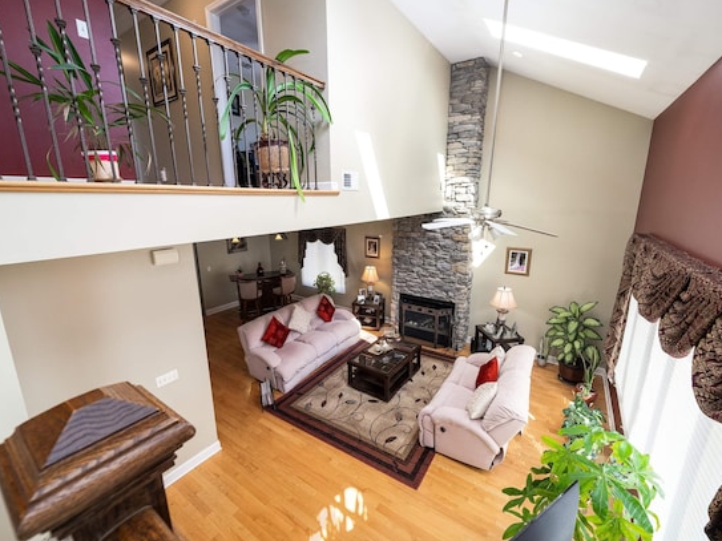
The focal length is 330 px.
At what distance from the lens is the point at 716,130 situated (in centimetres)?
211

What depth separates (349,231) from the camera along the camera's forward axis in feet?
23.4

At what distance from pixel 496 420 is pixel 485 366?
2.69 feet

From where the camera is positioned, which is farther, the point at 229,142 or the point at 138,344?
the point at 229,142

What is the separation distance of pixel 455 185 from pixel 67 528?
5.61 metres

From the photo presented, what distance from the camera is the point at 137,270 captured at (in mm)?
2780

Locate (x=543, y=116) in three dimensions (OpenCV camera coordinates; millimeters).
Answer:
(2610, -2215, 4734)

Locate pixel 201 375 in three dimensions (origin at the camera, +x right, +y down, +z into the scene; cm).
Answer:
(-166, 109, 340)

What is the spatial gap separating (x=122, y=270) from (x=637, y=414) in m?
4.68

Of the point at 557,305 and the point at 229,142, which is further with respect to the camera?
the point at 557,305

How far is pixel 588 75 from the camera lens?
346cm

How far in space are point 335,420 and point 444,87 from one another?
4969 millimetres

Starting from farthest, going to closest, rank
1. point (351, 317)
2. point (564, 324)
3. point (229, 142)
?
point (351, 317) → point (564, 324) → point (229, 142)

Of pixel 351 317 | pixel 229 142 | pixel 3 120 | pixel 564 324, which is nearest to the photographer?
pixel 3 120

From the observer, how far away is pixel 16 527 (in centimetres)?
32

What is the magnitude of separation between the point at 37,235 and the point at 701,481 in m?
3.47

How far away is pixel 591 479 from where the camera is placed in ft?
5.70

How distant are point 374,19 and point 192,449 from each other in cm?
472

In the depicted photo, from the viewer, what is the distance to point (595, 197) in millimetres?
4581

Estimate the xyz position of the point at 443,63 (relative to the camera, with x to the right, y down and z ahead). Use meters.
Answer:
(1.21, -3.06, 4.84)

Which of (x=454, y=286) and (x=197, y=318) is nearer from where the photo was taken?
(x=197, y=318)

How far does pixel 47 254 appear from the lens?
1.36m

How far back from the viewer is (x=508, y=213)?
523 centimetres
